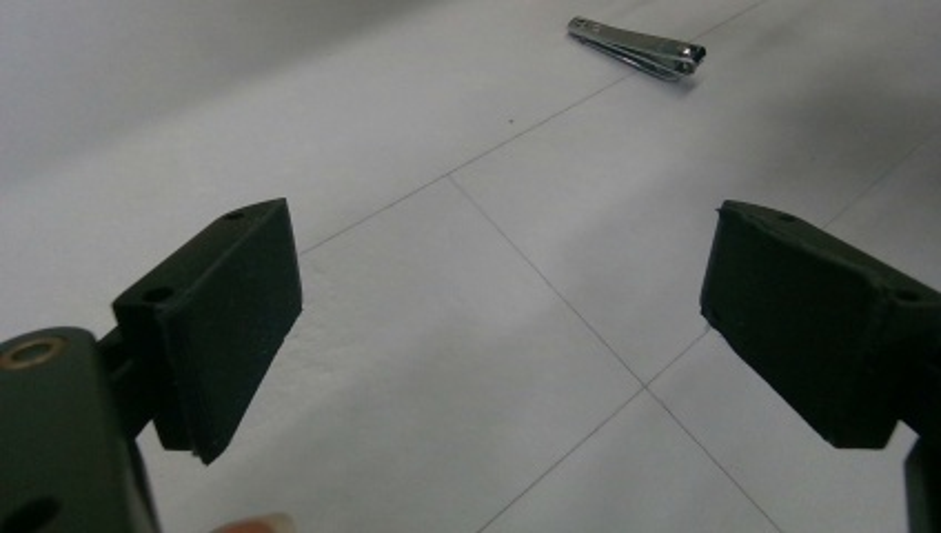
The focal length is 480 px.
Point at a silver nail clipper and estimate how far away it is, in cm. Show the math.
Location: (669, 58)
Edge pixels: (572, 37), (698, 66)
Size in pixels = √((698 − 572)² + (66 − 37)²) = 129 px
Actual size ≈ 5.5 cm
Depth = focal length × actual size / size in pixels = 480 × 5.5 / 129 = 20.5 cm
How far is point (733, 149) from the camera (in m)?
0.181
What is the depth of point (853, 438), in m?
0.069
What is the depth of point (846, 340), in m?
0.068
